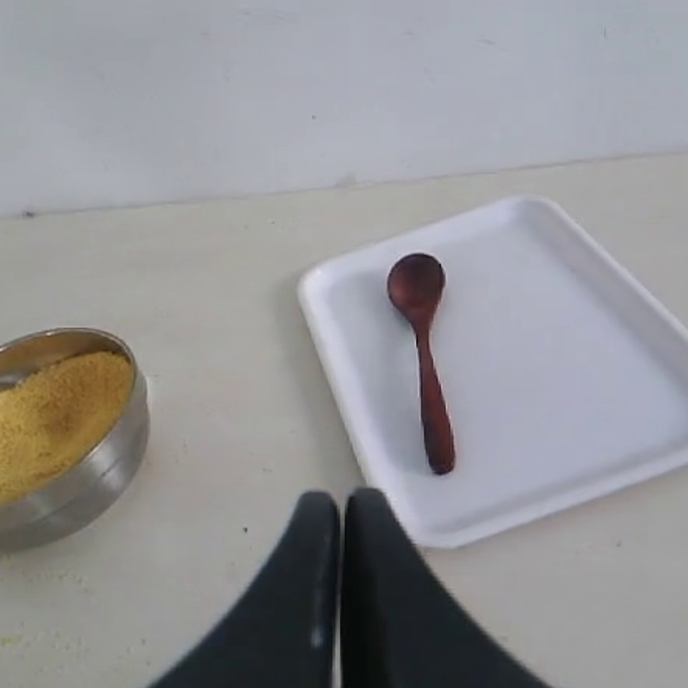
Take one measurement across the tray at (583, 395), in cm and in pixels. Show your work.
Physical span ≈ 20.0 cm
Opposite edges: (346, 421), (661, 307)
Span in the image = √((661 − 346)² + (421 − 307)²) = 335 px
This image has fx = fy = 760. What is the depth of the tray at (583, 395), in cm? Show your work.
Distance from the camera = focal length × physical span / span in the image = 760 × 20.0 / 335 = 45.4 cm
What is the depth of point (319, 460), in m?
0.439
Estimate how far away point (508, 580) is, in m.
0.358
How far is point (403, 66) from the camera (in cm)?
58.4
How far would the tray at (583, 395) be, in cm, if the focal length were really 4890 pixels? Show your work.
Distance from the camera = focal length × physical span / span in the image = 4890 × 20.0 / 335 = 291.9 cm
